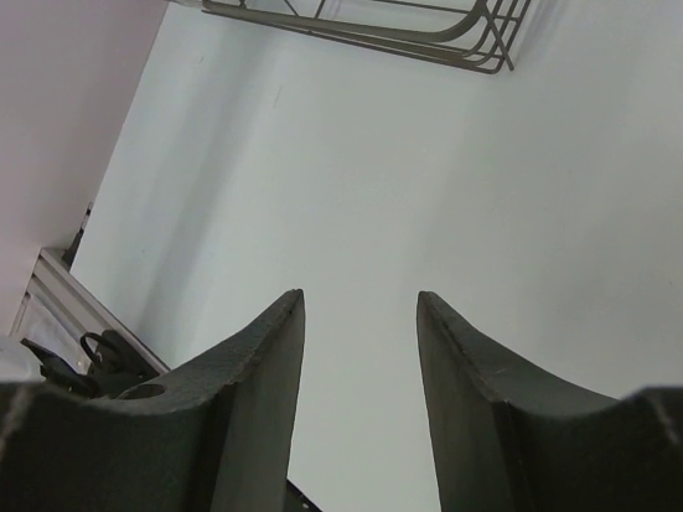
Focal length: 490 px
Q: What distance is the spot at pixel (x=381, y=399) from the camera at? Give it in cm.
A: 39.2 cm
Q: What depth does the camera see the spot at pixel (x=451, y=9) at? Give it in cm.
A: 39.0 cm
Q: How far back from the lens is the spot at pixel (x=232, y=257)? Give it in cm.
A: 50.5 cm
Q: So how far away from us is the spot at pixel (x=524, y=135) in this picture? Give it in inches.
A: 13.7 in
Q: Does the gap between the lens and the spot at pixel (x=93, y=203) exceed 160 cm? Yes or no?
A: No
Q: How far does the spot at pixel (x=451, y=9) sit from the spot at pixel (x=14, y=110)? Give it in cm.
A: 54.6 cm
